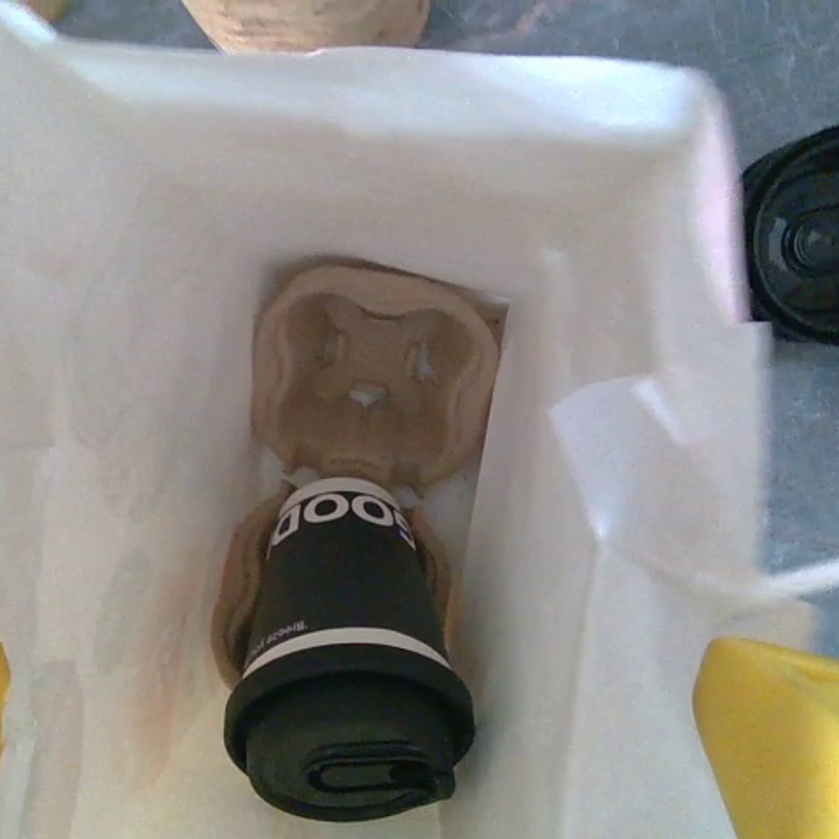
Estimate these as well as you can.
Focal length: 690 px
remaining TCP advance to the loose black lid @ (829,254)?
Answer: 227 mm
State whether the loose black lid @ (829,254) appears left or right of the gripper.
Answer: right
